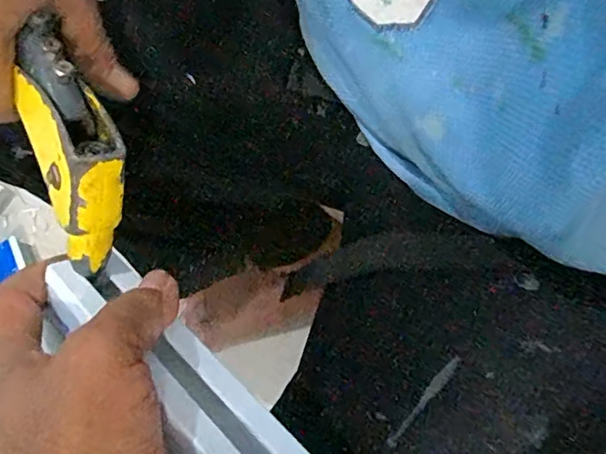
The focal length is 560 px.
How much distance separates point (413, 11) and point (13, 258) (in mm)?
611

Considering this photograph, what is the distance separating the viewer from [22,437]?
7.36 inches

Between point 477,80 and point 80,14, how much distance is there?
0.20 m

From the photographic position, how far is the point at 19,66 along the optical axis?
0.26m

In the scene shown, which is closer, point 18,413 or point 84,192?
point 18,413

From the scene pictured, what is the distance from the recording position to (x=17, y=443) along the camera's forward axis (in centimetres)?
18.7

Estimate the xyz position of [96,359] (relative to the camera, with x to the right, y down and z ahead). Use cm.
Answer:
(-7.4, 4.6, 19.9)

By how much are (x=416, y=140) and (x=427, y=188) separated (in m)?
0.08

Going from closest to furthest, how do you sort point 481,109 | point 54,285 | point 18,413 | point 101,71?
1. point 18,413
2. point 481,109
3. point 54,285
4. point 101,71

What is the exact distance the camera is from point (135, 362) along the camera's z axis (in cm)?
20.6

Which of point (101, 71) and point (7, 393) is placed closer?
point (7, 393)

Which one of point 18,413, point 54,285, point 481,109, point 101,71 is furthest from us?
point 101,71

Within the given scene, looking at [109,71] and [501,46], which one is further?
[109,71]

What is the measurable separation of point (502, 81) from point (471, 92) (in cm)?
1.6

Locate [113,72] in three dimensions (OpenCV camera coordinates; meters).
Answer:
(-0.107, -0.087, 0.298)

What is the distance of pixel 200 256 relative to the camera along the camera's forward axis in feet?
1.33

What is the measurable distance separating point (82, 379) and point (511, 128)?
18.0 cm

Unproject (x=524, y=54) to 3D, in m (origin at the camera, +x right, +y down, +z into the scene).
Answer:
(0.076, -0.061, 0.199)

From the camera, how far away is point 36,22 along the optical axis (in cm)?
25.3

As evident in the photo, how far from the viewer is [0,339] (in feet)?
0.78

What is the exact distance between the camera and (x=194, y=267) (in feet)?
1.32

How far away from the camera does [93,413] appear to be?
19.0 centimetres

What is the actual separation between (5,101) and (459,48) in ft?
0.74
